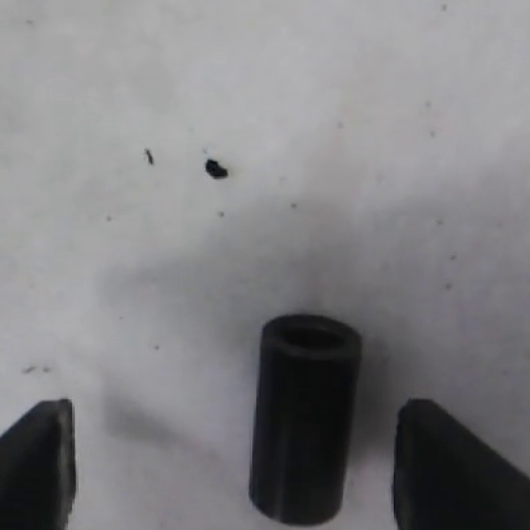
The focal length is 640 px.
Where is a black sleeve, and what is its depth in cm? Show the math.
Pixel: (307, 417)
Edge pixels: (293, 525), (314, 315)
Span in the image = sqrt((314 - 293)^2 + (525 - 315)^2) = 211 px
True span ≈ 3.9 cm
Distance from the camera = focal length * true span / span in the image = 640 * 3.9 / 211 = 11.8 cm
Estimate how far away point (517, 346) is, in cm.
12.6
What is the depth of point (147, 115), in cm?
12.0
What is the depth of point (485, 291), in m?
0.12
